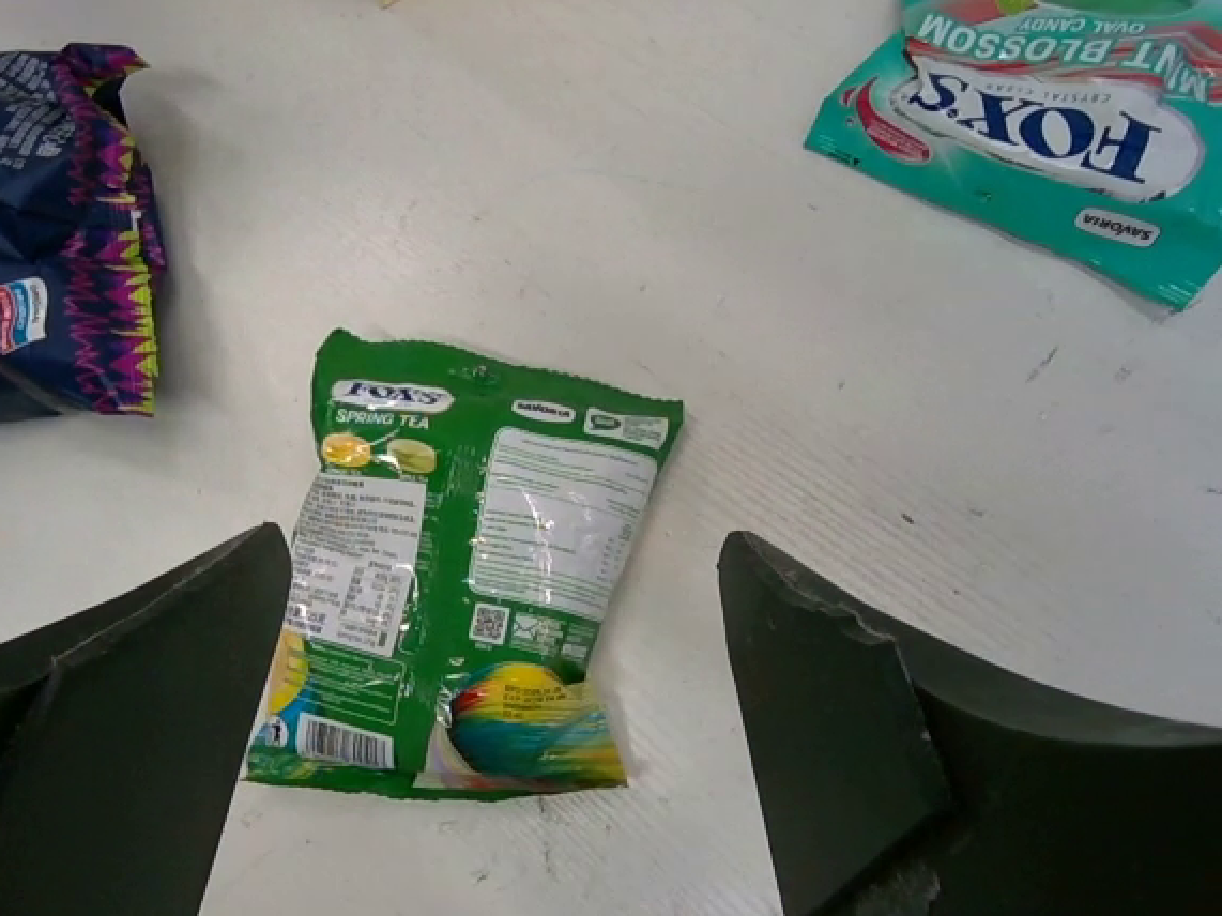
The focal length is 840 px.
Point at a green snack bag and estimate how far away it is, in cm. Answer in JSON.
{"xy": [478, 499], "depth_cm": 27.8}
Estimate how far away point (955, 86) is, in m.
0.28
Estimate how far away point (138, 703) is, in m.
0.09
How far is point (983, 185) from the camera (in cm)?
28.0
